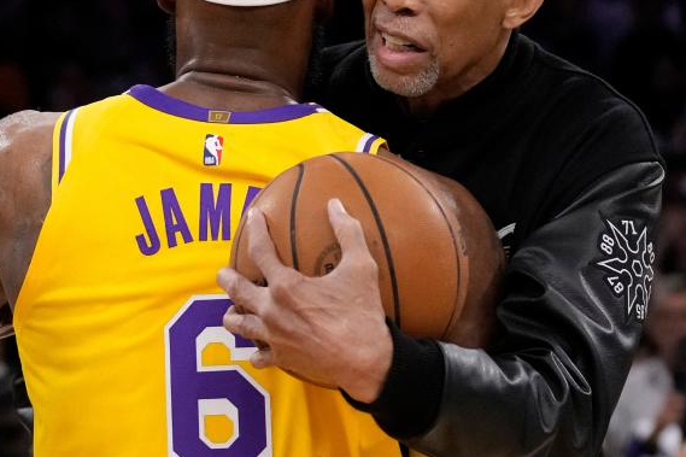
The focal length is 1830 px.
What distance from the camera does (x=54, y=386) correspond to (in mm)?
2861

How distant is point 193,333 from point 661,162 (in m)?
0.87

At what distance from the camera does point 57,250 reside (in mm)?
2805

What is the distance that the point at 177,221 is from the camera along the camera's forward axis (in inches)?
110

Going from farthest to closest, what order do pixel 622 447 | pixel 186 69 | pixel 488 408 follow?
1. pixel 622 447
2. pixel 186 69
3. pixel 488 408

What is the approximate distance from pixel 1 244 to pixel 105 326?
235 mm

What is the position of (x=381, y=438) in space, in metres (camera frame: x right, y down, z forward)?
(0.06, 0.32, 2.83)

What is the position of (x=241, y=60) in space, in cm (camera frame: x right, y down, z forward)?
(-16, -27, 292)

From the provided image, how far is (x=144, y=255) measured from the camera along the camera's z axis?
110 inches

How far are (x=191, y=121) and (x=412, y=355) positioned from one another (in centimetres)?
59

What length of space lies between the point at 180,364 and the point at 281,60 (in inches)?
20.8

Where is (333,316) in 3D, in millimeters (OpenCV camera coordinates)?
(-13, 116, 2415)

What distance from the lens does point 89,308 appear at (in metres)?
2.81

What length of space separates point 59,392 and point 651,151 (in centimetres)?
106

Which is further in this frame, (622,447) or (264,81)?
(622,447)

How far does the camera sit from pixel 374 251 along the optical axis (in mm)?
2555

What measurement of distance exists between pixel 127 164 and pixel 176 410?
384mm

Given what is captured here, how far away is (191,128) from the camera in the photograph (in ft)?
9.28

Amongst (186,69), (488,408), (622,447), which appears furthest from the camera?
(622,447)

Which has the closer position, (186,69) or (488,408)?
(488,408)

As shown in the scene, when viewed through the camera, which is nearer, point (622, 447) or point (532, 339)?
point (532, 339)

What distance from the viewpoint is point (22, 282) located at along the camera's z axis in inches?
113

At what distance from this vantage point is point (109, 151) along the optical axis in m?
2.83
